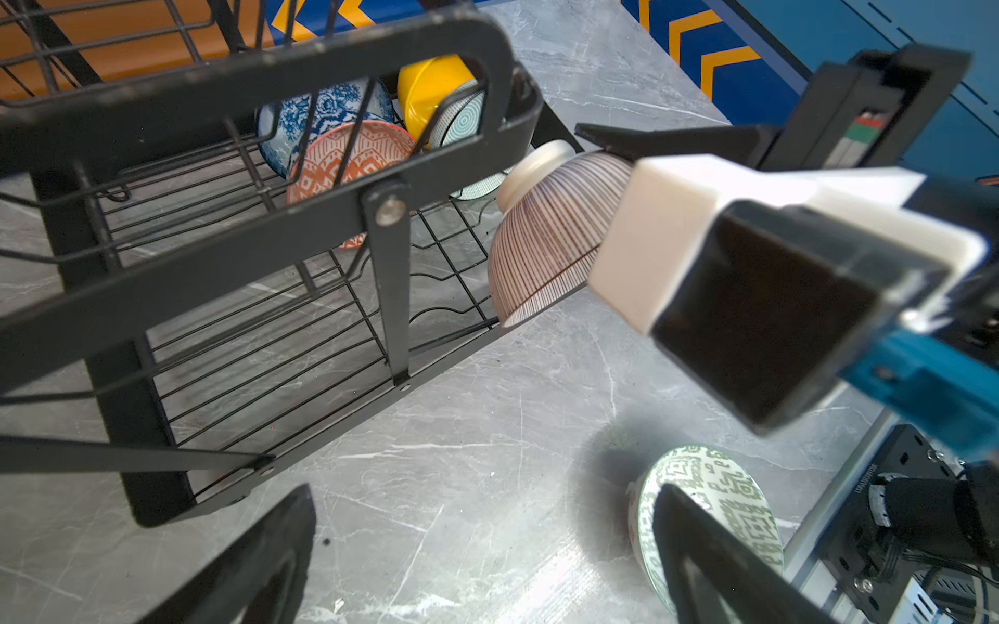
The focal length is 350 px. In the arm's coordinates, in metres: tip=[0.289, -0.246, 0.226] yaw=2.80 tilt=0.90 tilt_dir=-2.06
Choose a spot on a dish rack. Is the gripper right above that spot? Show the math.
Dish rack: at (271, 70)
Spot straight below the gripper: (432, 484)
Offset right in the picture ≈ -0.044 m
Offset up in the picture ≈ 0.058 m
Picture right, in the arm's axes = (cos(yaw), sin(yaw)) = (cos(2.80), sin(2.80)) = (-0.942, 0.335)
Picture up, in the arm's axes = (-sin(yaw), cos(yaw)) = (-0.335, -0.942)
Move = offset right × picture right + offset up × picture up = -0.044 × (-0.942, 0.335) + 0.058 × (-0.335, -0.942) = (0.022, -0.069) m
Goal = tip + move = (0.289, -0.246) + (0.022, -0.069) = (0.311, -0.315) m
Length of the move = √(0.022² + (-0.069)²) = 0.072 m
Lined up (within 0.02 m)? 0.072 ≥ 0.02, so no
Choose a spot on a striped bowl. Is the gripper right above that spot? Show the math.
Striped bowl: at (545, 243)
Spot straight below the gripper: (432, 484)
Offset right in the picture ≈ 0.029 m
Offset up in the picture ≈ 0.091 m
Picture right, in the arm's axes = (cos(yaw), sin(yaw)) = (cos(2.80), sin(2.80)) = (-0.942, 0.335)
Picture up, in the arm's axes = (-sin(yaw), cos(yaw)) = (-0.335, -0.942)
Move = offset right × picture right + offset up × picture up = 0.029 × (-0.942, 0.335) + 0.091 × (-0.335, -0.942) = (-0.058, -0.076) m
Goal = tip + move = (0.289, -0.246) + (-0.058, -0.076) = (0.231, -0.322) m
Length of the move = √((-0.058)² + (-0.076)²) = 0.096 m
Lined up (within 0.02 m)? 0.096 ≥ 0.02, so no
